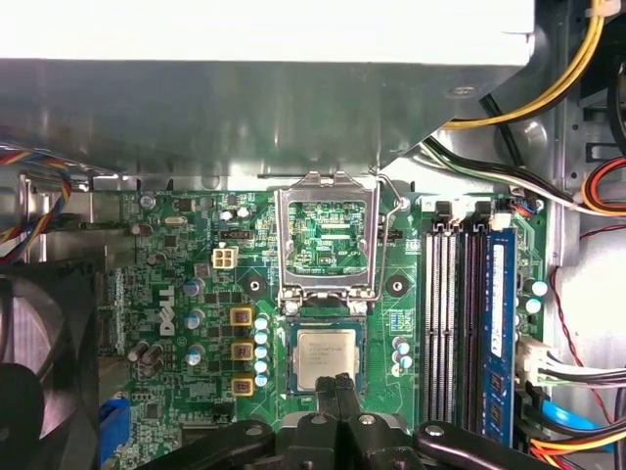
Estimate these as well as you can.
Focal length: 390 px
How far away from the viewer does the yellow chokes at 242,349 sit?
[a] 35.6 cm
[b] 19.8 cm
[b]
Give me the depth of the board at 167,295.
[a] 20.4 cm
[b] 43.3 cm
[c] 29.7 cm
[a]
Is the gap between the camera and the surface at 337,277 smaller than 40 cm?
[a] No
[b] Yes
[b]
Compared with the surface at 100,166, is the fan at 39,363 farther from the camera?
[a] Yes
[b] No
[b]
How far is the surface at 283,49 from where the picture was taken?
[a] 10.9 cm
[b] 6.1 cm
[b]
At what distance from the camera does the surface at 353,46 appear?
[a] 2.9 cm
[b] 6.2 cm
[b]
